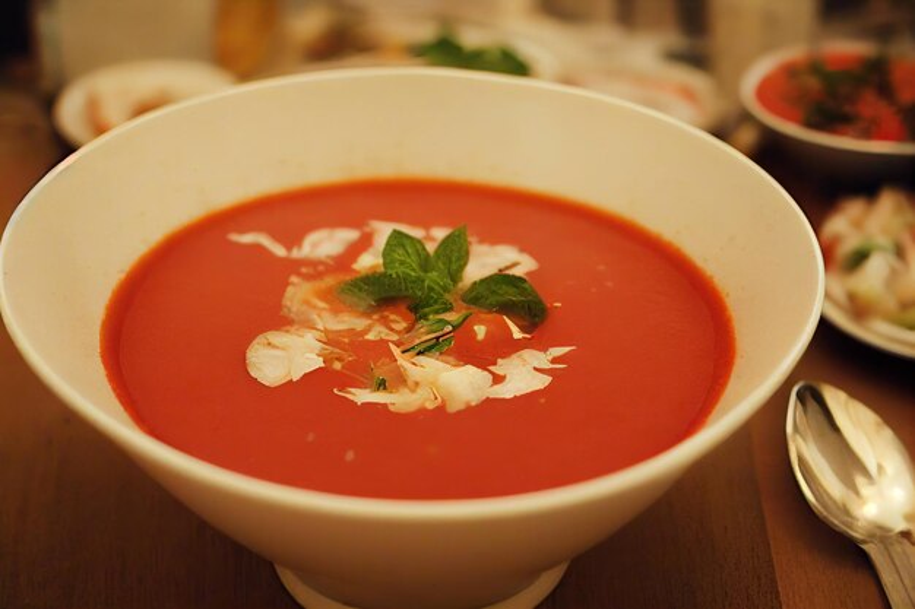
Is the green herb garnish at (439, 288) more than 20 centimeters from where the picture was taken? yes
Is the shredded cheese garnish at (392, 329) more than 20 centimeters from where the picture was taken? yes
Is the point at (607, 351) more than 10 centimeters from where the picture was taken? yes
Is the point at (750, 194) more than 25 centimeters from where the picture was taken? yes
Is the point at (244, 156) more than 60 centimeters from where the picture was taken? no
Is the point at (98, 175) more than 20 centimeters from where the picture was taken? yes
